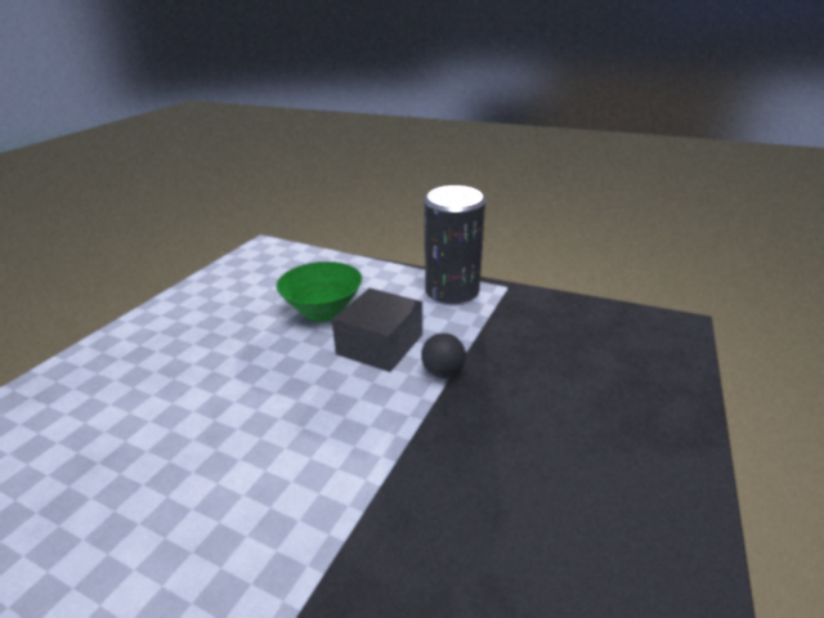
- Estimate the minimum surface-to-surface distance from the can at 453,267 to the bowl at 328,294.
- 74 mm
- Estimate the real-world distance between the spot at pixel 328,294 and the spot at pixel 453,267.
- 153 mm
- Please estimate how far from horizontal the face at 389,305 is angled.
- 0°
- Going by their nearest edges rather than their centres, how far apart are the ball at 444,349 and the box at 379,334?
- 24 mm
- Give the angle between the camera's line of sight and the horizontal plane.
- 33°
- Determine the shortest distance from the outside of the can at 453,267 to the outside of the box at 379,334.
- 61 mm
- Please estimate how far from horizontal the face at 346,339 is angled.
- 90°
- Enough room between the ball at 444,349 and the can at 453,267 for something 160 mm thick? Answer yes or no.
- no
